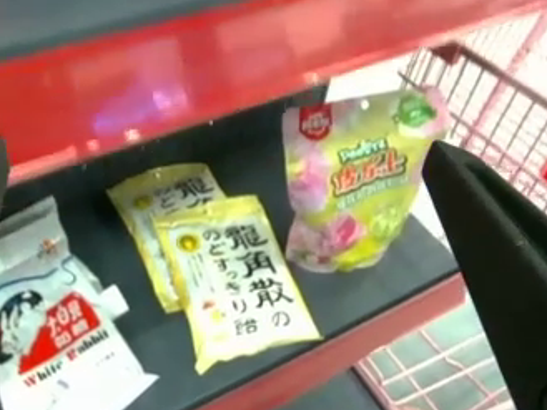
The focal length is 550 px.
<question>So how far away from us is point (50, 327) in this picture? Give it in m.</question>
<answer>0.494 m</answer>
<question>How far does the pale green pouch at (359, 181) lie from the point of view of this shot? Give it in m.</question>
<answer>0.571 m</answer>
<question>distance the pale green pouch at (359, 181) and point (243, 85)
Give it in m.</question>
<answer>0.367 m</answer>
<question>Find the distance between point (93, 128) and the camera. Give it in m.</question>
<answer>0.188 m</answer>
